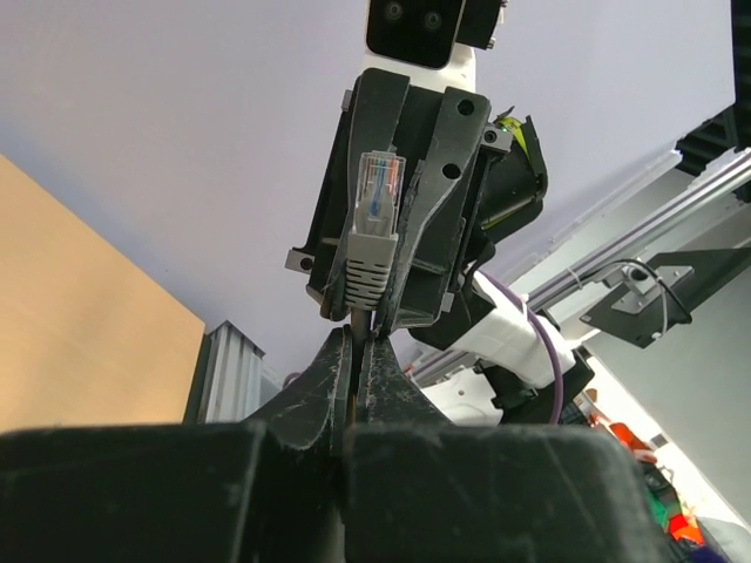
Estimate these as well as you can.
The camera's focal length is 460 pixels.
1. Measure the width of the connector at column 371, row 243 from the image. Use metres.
approx. 0.012 m
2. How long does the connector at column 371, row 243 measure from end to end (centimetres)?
approx. 4.4 cm
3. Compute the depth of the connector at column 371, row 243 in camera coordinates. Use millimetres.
approx. 127 mm
